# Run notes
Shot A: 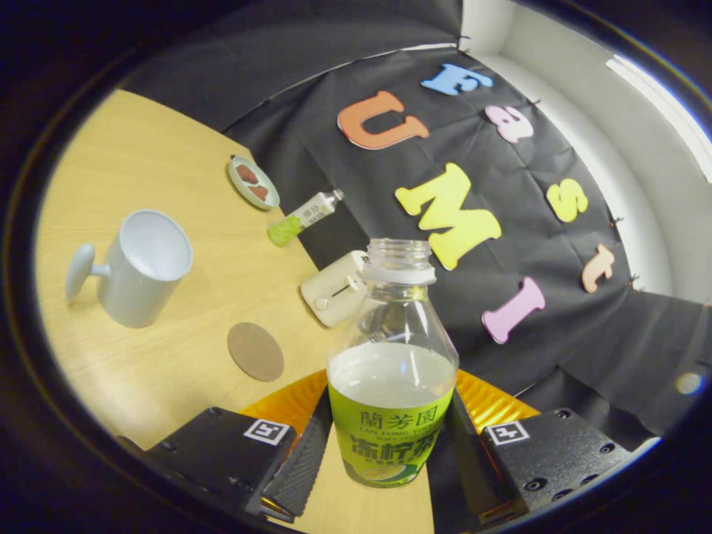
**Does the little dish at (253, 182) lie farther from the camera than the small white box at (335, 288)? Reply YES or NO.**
YES

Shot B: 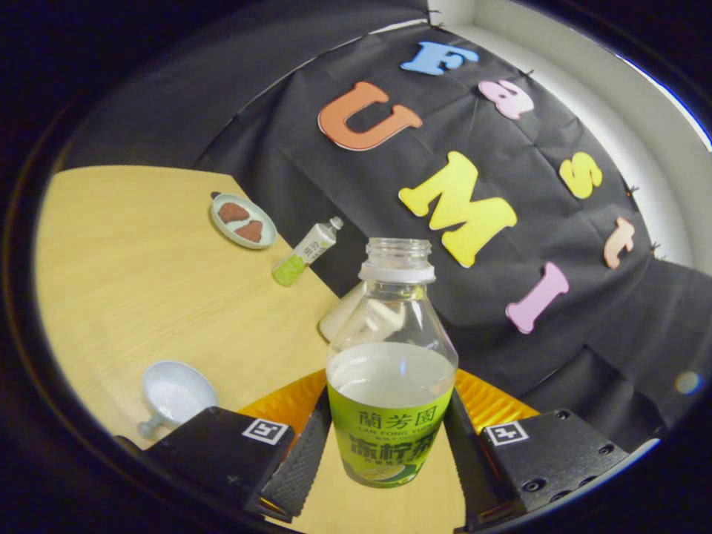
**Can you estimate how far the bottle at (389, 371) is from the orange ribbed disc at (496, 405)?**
54 millimeters

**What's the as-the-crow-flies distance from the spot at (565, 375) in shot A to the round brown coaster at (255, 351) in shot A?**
1085 millimeters

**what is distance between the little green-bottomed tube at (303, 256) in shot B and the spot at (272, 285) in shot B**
115 millimeters

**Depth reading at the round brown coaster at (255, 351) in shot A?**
312 millimeters

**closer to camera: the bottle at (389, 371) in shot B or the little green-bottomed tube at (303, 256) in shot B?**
the bottle

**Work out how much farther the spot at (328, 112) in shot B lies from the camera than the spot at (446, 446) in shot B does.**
240 millimeters

